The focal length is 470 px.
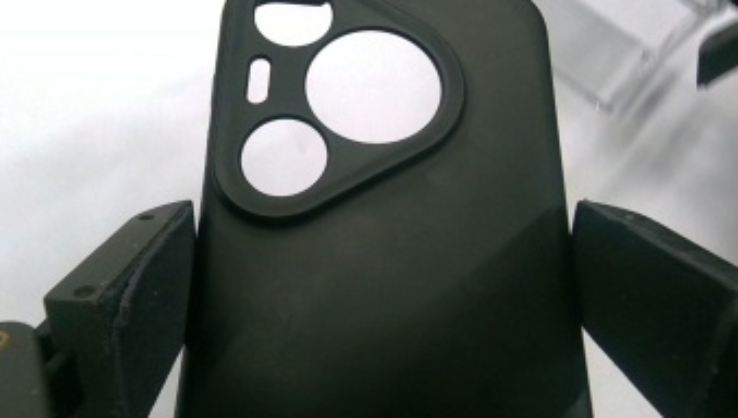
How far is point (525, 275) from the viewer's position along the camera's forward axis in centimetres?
9.0

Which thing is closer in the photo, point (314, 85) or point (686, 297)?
point (686, 297)

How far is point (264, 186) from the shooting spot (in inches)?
8.01

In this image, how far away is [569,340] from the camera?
88 millimetres

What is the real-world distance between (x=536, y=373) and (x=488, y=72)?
60mm

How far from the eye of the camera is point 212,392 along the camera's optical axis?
77mm

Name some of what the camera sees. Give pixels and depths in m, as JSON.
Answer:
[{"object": "matte black soft-plastic phone case", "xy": [384, 231], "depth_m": 0.087}]

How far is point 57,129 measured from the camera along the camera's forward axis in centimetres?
18.8

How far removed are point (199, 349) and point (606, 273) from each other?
2.86 inches

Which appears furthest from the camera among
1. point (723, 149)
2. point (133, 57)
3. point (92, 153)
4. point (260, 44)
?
point (723, 149)

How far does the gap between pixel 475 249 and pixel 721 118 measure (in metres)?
0.33

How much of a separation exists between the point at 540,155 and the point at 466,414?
0.170ft

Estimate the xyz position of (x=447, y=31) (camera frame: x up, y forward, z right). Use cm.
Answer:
(3.8, 10.5, 1.7)

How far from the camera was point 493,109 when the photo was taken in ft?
0.33

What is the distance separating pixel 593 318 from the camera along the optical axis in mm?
89

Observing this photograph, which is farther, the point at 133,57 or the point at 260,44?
the point at 133,57

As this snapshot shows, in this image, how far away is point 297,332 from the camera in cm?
8.1

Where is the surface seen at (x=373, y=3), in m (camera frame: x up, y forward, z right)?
(0.043, 0.100, 0.001)
